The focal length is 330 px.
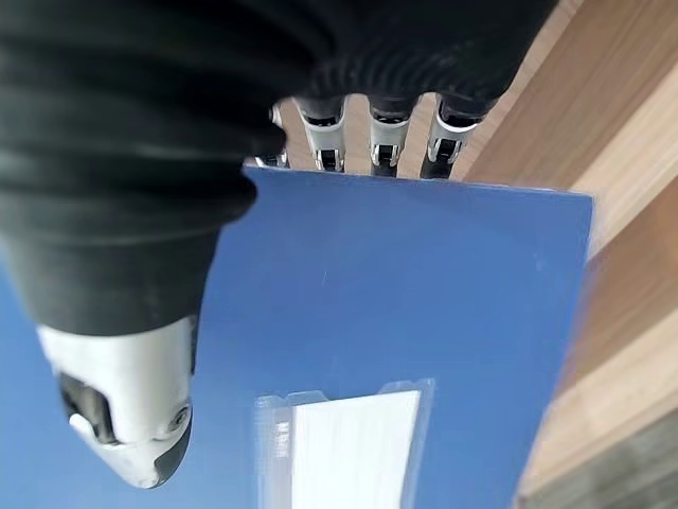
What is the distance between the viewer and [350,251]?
4.14 inches

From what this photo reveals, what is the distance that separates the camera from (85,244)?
0.05 meters

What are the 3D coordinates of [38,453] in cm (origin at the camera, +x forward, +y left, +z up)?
(12.3, 10.5, -6.8)

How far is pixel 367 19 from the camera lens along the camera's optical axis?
0.05 m

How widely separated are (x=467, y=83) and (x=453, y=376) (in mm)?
100

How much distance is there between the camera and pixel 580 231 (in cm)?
12.0

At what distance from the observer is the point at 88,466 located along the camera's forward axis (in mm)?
126

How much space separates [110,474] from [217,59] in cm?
14.8

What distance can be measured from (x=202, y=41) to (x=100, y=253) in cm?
3.2

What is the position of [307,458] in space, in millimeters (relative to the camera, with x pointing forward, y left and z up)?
(131, 6, -73)

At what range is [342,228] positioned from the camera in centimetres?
10.3

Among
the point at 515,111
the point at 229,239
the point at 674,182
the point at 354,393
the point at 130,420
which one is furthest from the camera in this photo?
the point at 515,111

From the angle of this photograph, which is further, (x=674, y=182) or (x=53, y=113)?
(x=674, y=182)

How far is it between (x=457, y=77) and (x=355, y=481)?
14.7 centimetres

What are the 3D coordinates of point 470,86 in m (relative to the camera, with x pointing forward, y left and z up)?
(0.074, -0.033, 0.041)

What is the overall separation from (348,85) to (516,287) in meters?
0.09

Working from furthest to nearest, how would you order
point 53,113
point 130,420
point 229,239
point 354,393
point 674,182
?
point 674,182, point 354,393, point 229,239, point 130,420, point 53,113

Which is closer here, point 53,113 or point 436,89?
point 53,113

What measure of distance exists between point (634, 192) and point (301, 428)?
441 mm

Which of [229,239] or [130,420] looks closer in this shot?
[130,420]

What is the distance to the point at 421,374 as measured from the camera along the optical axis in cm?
12.5

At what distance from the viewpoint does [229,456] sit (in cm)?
12.4

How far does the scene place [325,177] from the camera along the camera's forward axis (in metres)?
0.10
